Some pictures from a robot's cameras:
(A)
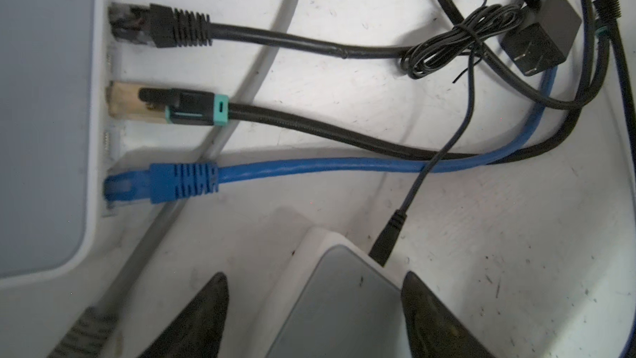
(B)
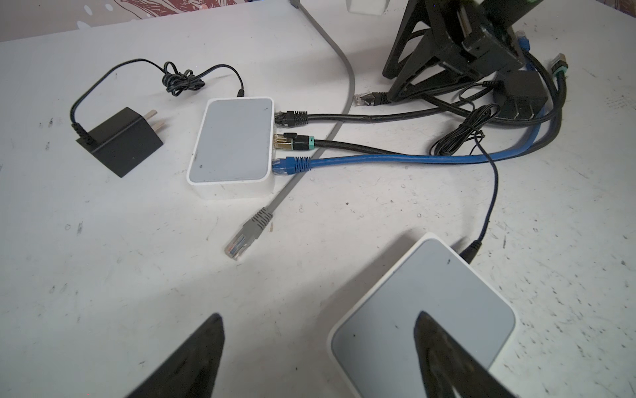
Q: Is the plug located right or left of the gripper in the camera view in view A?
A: right
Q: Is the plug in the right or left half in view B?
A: left
